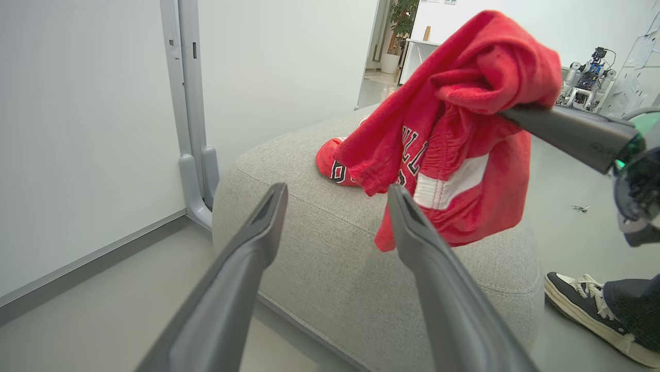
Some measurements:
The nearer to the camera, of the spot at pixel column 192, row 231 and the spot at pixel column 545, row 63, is the spot at pixel column 545, row 63.
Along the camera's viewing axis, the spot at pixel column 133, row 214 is 22.1 in out.
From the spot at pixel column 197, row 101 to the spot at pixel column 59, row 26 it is 10.7 in.
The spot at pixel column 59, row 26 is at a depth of 14.1 in.
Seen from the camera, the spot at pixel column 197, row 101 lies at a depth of 24.0 in.
